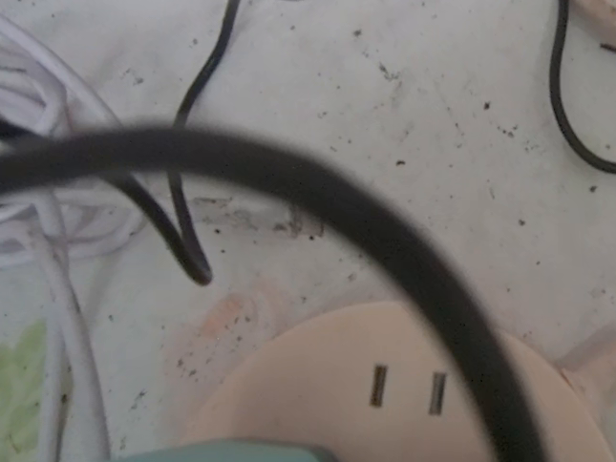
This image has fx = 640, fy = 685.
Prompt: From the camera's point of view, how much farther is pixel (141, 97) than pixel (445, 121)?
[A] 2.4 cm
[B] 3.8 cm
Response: B

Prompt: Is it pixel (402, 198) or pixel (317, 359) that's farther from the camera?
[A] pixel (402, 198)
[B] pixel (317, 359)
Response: A

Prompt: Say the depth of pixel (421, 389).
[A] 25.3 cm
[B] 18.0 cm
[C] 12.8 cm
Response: C

